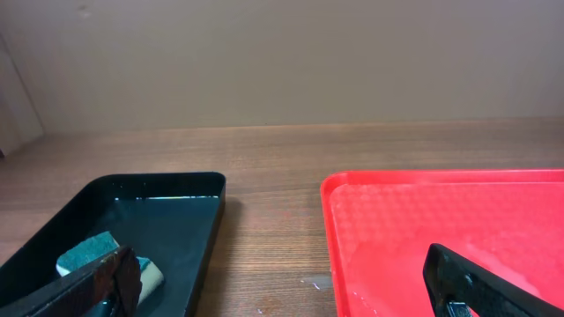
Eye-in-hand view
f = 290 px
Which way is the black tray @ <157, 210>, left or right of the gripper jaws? I'm going with left.
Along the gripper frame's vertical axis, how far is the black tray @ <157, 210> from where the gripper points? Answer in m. Move 0.155m down.
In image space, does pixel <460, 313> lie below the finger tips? Yes.
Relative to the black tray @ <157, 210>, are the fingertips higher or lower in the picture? In the picture, the fingertips appear lower than the black tray @ <157, 210>.
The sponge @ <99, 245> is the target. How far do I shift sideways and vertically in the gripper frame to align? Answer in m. Move 0.187m left and 0.134m down.
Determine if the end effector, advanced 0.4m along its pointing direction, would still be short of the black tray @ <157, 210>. no
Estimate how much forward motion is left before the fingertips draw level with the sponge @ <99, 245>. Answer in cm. That'd be 15.0cm.
